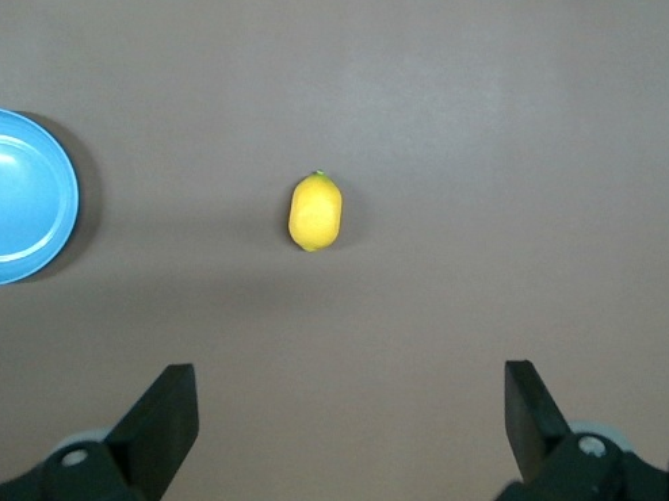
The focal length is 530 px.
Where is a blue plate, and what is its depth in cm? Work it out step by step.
Pixel: (14, 190)
Edges: (14, 113), (14, 280)
Size in pixels = 280 − 113 = 167 px
Physical size ≈ 18.8 cm
Distance = focal length × physical size / size in pixels = 530 × 18.8 / 167 = 59.7 cm
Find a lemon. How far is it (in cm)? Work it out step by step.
Pixel: (316, 209)
Edges: (310, 251), (320, 170)
Size in pixels = √((320 − 310)² + (251 − 170)²) = 82 px
Physical size ≈ 9.3 cm
Distance = focal length × physical size / size in pixels = 530 × 9.3 / 82 = 60.1 cm
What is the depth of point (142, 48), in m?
0.604
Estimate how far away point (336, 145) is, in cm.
63.4
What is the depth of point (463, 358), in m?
0.665
